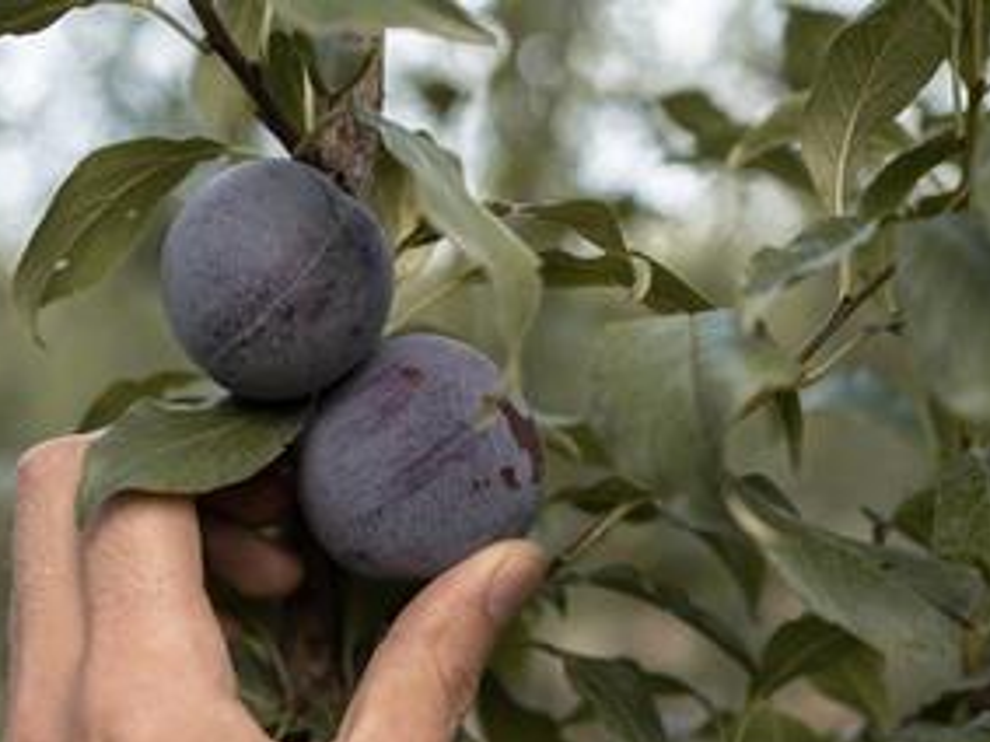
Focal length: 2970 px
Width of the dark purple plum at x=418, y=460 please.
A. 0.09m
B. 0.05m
B

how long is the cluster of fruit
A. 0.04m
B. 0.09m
B

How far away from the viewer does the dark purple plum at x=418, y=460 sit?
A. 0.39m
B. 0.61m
B

